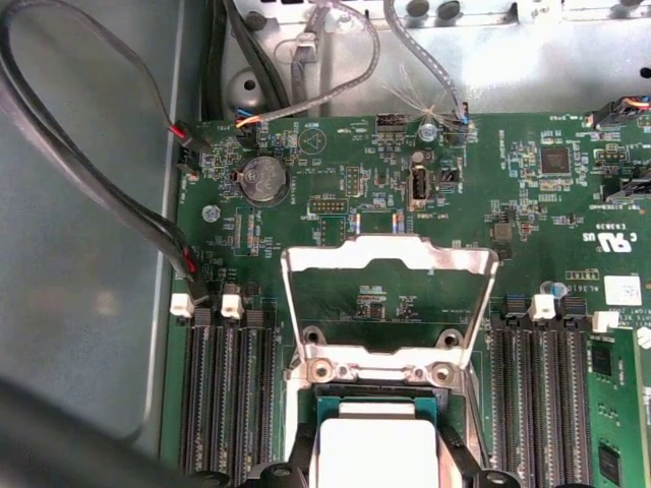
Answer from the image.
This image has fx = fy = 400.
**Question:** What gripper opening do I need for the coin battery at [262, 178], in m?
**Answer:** 0.021 m

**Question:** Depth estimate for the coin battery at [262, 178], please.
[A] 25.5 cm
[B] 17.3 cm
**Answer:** B

